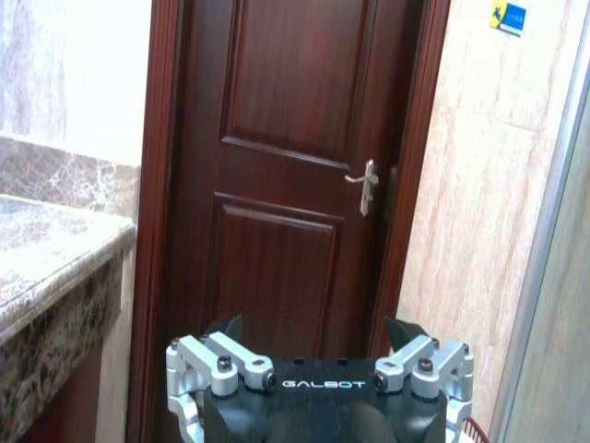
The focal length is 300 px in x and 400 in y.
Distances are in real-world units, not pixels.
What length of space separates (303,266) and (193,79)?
57.4cm

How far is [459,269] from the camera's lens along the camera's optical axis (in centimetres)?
104.0

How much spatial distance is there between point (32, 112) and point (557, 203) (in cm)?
163.3

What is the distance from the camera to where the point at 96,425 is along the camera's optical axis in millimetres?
901

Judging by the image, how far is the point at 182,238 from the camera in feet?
3.200

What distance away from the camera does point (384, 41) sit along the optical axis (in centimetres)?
98.8

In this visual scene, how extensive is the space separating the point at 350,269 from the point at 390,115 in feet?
1.397

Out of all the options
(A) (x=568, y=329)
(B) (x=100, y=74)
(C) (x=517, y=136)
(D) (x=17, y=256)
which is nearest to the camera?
(D) (x=17, y=256)

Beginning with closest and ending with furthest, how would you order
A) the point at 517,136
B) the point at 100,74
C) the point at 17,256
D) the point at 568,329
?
1. the point at 17,256
2. the point at 100,74
3. the point at 517,136
4. the point at 568,329

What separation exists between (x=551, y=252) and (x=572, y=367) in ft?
1.247

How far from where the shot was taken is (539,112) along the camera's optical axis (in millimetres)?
1016

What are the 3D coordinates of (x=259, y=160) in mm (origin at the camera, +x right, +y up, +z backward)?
(-127, 159, -985)

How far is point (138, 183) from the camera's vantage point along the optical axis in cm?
84.9

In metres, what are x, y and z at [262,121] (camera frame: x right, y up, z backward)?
(-0.117, 0.250, -0.969)

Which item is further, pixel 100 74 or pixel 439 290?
pixel 439 290

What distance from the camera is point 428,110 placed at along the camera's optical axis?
3.051 ft

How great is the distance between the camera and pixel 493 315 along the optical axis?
3.557 ft

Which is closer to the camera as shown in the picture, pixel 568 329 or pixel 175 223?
pixel 175 223

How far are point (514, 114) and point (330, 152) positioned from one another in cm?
62.6

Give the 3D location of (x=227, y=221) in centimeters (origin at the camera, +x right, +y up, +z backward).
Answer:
(-23.6, 0.8, -99.7)

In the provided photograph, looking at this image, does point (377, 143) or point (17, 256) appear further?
point (377, 143)

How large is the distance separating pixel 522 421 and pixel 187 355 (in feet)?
4.728

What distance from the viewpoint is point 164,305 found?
3.102 feet
